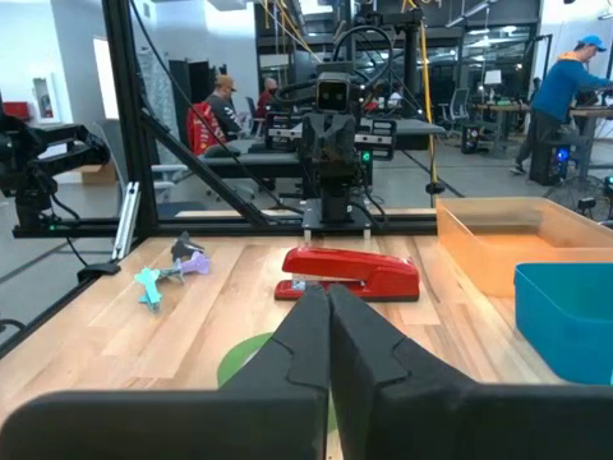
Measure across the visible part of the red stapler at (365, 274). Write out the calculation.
Real size ≈ 14.4 cm
Opposite edges: (302, 274), (418, 275)
Size in pixels = √((418 - 302)² + (275 - 274)²) = 116 px
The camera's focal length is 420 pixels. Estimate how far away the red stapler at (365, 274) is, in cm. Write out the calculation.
Distance from the camera = focal length · real size / size in pixels = 420 · 14.4 / 116 = 52.1 cm
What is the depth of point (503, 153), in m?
5.306
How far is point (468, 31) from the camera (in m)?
5.015
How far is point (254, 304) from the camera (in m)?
0.527
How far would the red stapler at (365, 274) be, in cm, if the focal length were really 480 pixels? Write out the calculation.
Distance from the camera = focal length · real size / size in pixels = 480 · 14.4 / 116 = 59.6 cm
